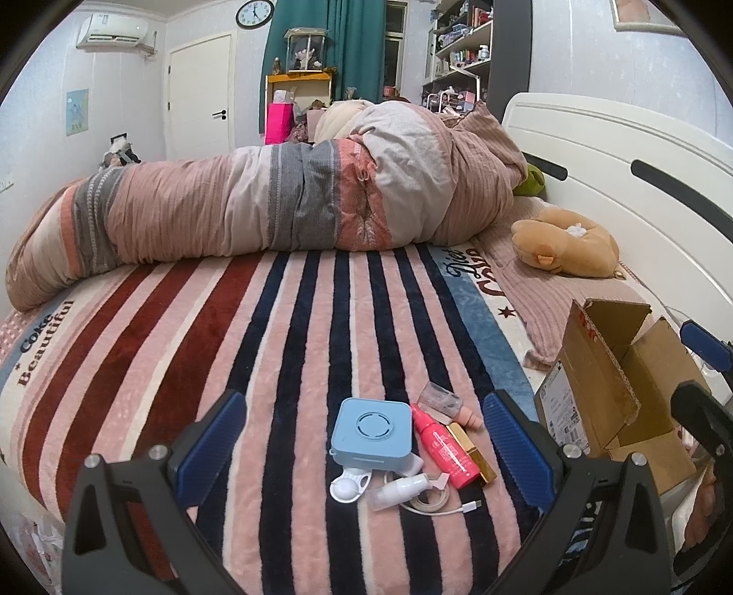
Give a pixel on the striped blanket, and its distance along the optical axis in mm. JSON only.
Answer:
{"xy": [193, 348], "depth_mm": 378}

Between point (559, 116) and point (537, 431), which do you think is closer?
point (537, 431)

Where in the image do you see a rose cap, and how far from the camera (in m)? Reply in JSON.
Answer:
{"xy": [447, 403], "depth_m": 0.320}

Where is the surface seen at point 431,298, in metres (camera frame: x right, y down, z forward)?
(0.129, -0.023, 0.537)

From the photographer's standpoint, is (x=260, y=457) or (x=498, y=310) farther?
(x=498, y=310)

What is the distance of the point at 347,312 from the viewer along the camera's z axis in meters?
0.487

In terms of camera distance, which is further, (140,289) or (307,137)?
(307,137)

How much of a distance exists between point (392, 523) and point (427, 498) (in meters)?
0.046

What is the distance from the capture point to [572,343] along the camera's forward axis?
25.4 centimetres

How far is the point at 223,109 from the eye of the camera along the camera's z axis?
213.9cm

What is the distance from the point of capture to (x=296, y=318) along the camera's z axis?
0.465 meters

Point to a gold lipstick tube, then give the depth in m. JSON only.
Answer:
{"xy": [472, 451], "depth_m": 0.274}

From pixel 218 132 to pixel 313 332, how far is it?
309.5 centimetres

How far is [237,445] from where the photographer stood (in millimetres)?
272

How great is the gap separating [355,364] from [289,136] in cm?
255.7

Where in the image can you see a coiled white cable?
(435, 504)

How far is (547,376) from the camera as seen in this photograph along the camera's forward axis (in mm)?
321

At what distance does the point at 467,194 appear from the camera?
0.575m

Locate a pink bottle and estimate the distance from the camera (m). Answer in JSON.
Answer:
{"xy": [442, 451], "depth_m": 0.268}

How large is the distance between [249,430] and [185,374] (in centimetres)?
13.9

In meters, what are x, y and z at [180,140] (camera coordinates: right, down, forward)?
(-2.092, -1.929, 2.238)

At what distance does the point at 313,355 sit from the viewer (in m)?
0.398

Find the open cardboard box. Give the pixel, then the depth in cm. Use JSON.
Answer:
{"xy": [596, 389], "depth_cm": 19.7}
